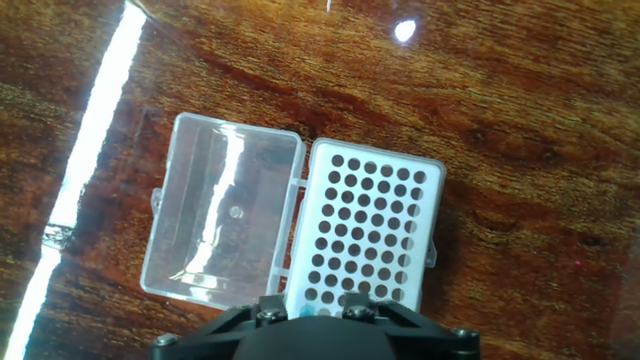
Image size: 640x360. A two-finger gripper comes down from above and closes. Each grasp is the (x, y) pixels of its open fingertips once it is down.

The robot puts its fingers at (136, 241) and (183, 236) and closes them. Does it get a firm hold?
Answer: Yes

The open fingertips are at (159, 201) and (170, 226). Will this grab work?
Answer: No

